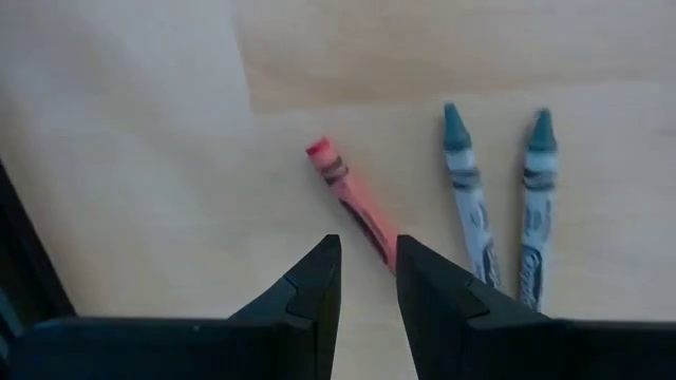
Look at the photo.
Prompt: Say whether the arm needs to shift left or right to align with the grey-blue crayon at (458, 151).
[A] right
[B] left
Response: A

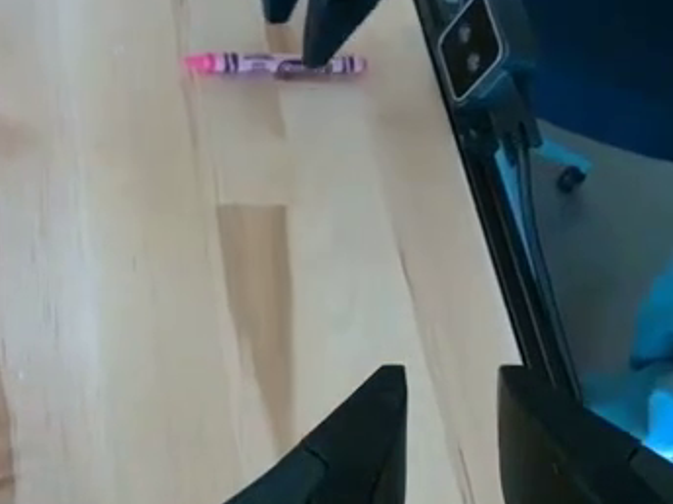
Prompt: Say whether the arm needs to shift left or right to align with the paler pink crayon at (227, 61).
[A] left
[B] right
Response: A

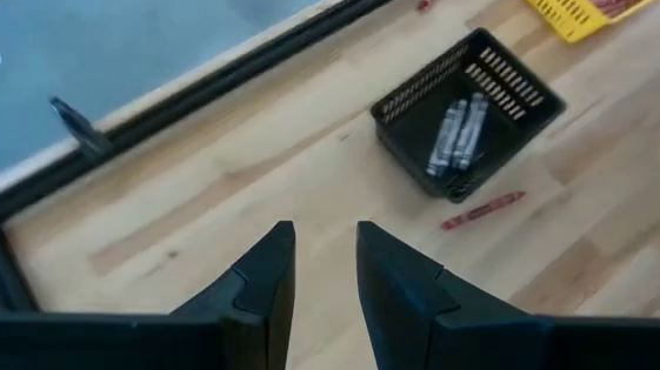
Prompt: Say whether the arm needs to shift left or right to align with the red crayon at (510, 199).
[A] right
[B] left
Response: A

